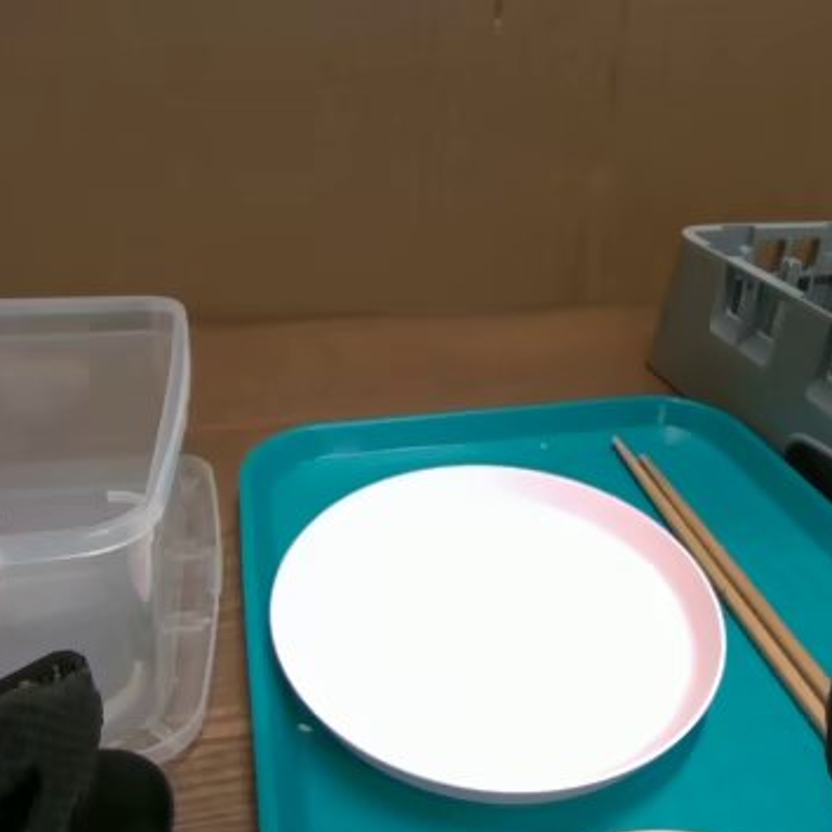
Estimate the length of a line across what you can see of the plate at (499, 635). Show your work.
Actual span ≈ 18.1 cm
Opposite edges: (273, 634), (722, 634)
Span in the image = 722 - 273 = 449 px
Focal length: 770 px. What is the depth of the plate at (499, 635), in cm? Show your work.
Distance = focal length · actual span / span in the image = 770 · 18.1 / 449 = 31.0 cm
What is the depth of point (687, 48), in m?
0.584
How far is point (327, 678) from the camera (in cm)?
29.2
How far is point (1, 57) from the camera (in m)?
0.473
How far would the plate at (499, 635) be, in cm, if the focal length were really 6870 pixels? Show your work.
Distance = focal length · actual span / span in the image = 6870 · 18.1 / 449 = 276.9 cm
